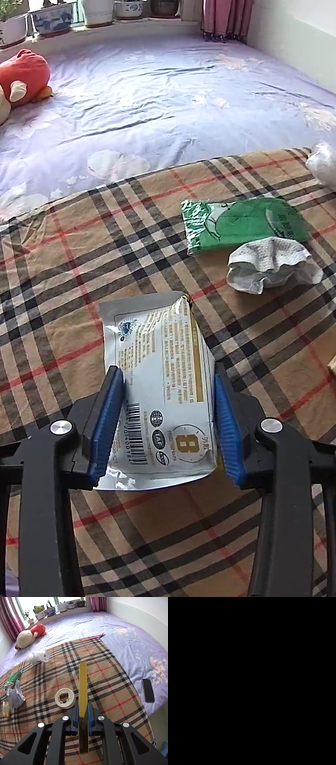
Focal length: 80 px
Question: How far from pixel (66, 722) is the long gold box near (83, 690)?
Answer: 5.7 cm

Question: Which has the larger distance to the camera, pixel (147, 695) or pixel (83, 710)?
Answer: pixel (147, 695)

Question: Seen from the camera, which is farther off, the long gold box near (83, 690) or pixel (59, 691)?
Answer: pixel (59, 691)

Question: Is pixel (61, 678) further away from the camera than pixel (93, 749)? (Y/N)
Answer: Y

